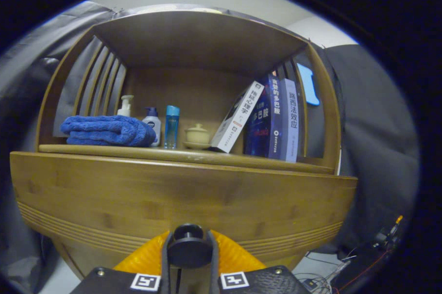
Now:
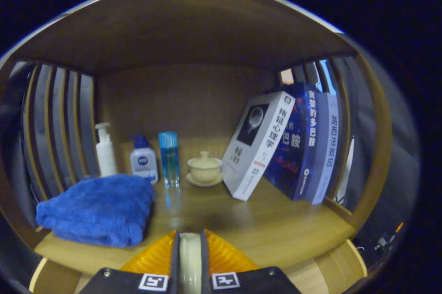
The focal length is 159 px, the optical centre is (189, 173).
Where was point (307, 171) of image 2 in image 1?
[276, 132]
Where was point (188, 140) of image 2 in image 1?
[188, 120]
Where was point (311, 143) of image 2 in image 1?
[276, 112]
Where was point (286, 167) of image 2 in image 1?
[262, 134]
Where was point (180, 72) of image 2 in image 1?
[190, 74]
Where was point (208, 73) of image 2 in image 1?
[209, 76]
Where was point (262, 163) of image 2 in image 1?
[239, 123]
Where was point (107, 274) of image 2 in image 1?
on the gripper
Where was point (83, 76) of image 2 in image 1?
[118, 61]
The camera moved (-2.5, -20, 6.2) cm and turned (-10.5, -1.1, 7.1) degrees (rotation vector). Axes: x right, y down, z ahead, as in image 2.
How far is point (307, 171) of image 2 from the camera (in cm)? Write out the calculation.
Match in image 1: (276, 132)
Lens distortion: too large to triangulate
Depth ≈ 24.8 cm
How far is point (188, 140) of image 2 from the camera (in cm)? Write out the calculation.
Match in image 1: (188, 120)
Lens distortion: too large to triangulate
Depth ≈ 42.3 cm
